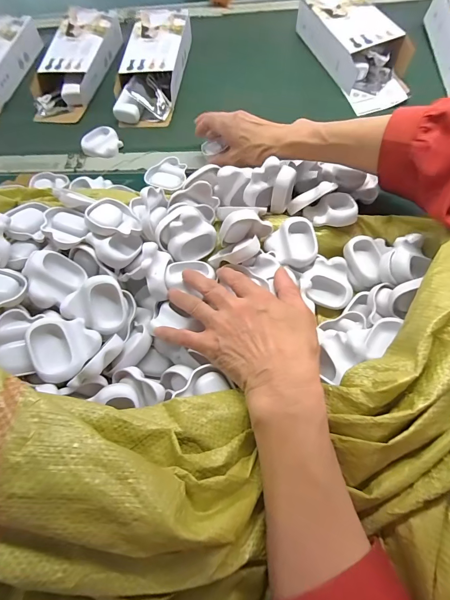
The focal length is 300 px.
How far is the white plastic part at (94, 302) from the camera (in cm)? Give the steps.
Opposite edges: (59, 305), (128, 305)
Actual size ≈ 7.2 cm
Size in pixels = 128 - 59 = 69 px
Depth = focal length * actual size / size in pixels = 300 * 7.2 / 69 = 31.3 cm
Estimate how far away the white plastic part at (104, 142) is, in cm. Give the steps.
Opposite edges: (80, 143), (123, 143)
Actual size ≈ 7.2 cm
Size in pixels = 123 - 80 = 43 px
Depth = focal length * actual size / size in pixels = 300 * 7.2 / 43 = 50.2 cm
